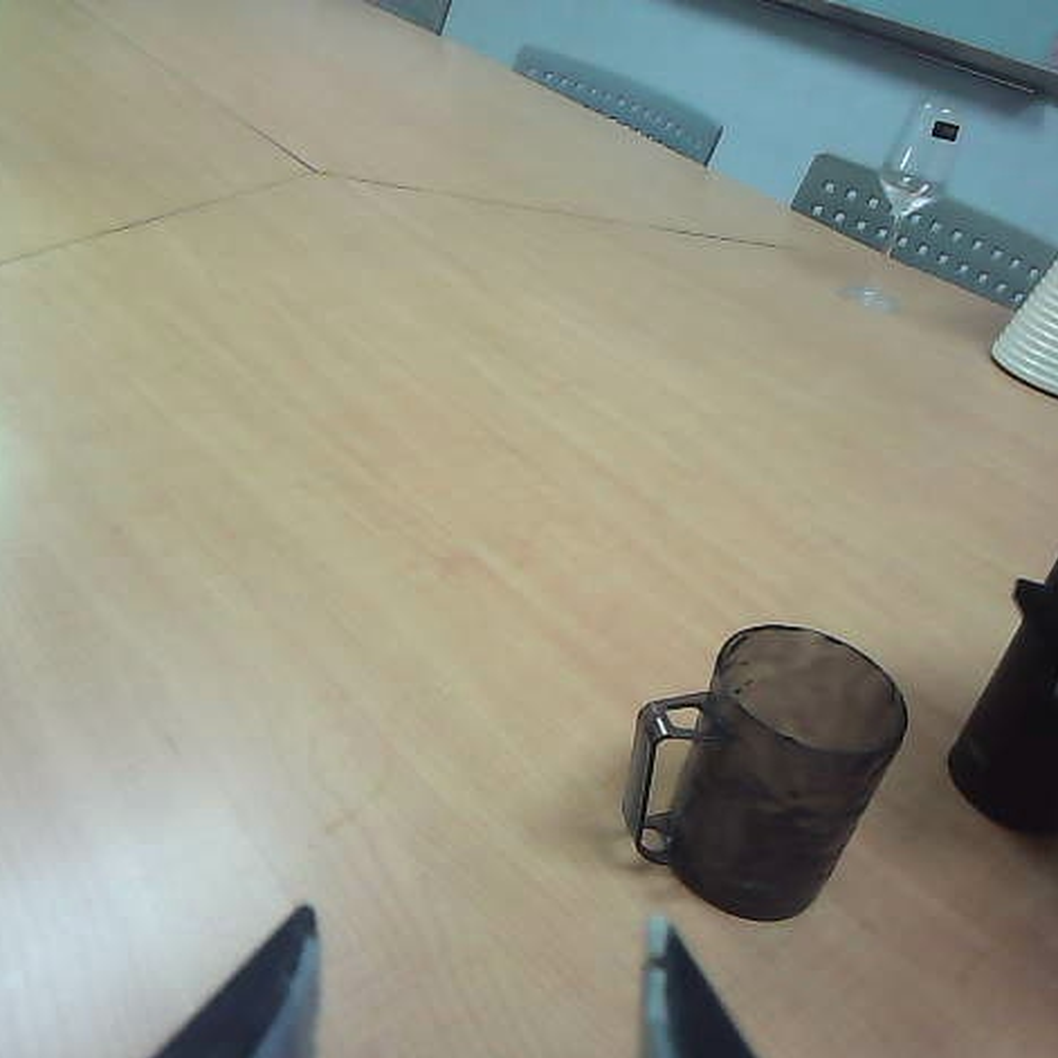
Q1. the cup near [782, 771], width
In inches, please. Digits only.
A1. 3.6

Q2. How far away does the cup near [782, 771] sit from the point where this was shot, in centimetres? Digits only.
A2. 37.3

